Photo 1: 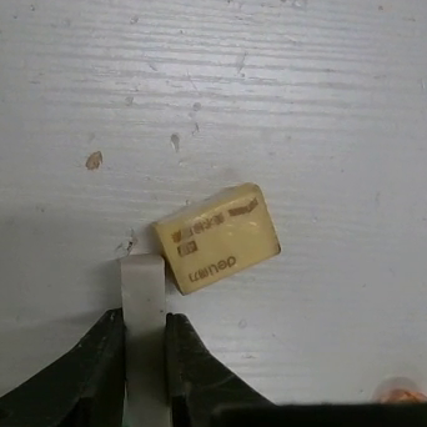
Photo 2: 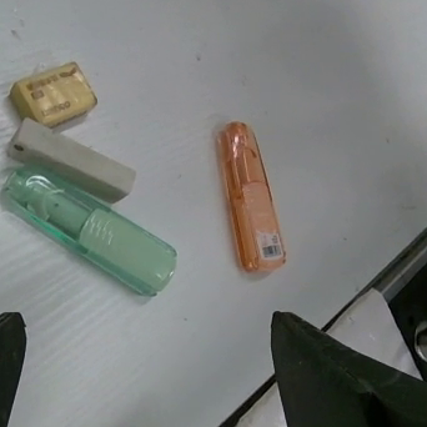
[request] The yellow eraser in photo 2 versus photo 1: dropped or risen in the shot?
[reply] Risen.
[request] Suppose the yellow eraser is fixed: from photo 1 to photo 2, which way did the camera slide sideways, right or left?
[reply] Right.
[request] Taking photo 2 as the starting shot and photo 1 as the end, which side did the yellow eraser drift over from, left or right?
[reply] Left.
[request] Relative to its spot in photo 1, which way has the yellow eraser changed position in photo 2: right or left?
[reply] Left.
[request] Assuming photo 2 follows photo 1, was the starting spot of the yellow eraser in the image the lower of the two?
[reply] Yes.
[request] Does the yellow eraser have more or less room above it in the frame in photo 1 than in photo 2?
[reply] More.
